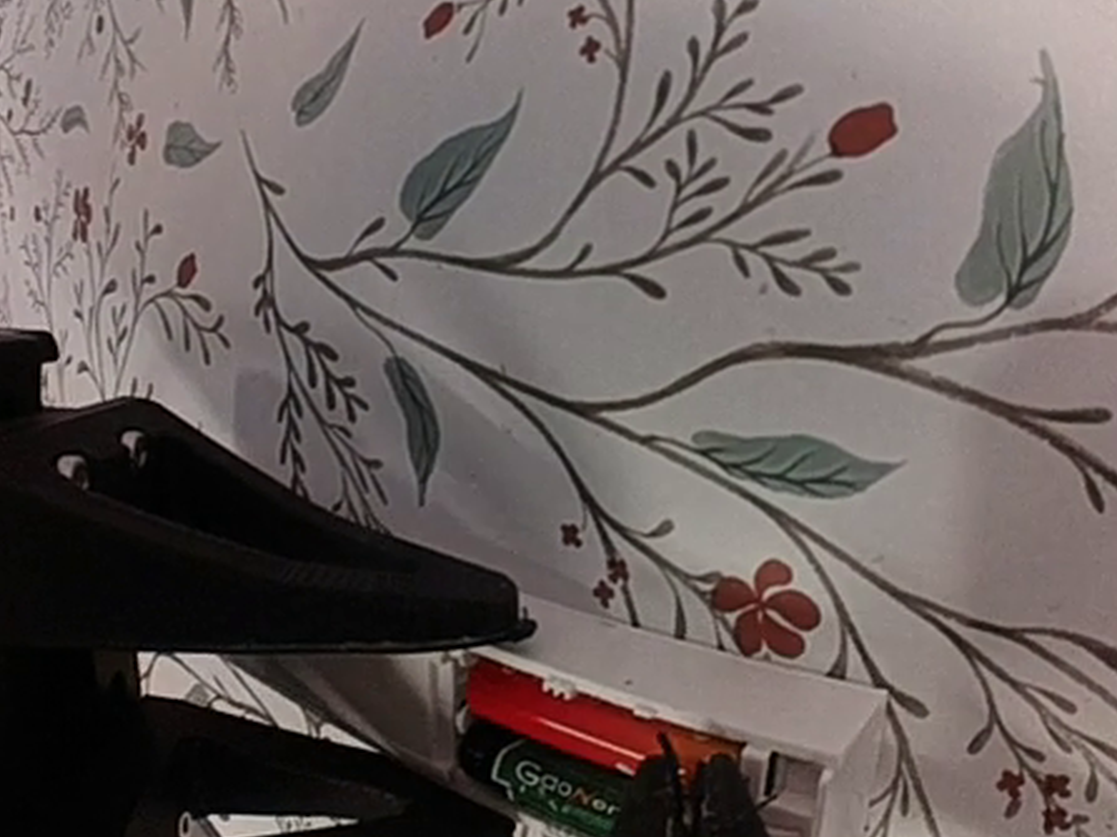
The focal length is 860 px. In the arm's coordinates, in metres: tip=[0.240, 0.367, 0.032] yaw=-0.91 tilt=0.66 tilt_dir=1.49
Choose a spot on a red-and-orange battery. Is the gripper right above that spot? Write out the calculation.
Red-and-orange battery: at (597, 730)
Going straight down, the gripper lands at: (774, 706)
Offset right in the picture ≈ -0.016 m
Offset up in the picture ≈ 0.002 m
Picture right, in the arm's axes = (cos(yaw), sin(yaw)) = (cos(-0.91), sin(-0.91)) = (0.614, -0.790)
Picture up, in the arm's axes = (-sin(yaw), cos(yaw)) = (0.790, 0.614)
Move = offset right × picture right + offset up × picture up = -0.016 × (0.614, -0.790) + 0.002 × (0.790, 0.614) = (-0.008, 0.014) m
New position = tip + move = (0.240, 0.367) + (-0.008, 0.014) = (0.232, 0.381) m
Distance to move = √((-0.008)² + 0.014²) = 0.016 m
Lined up (within 0.02 m)? 0.016 < 0.02, so yes
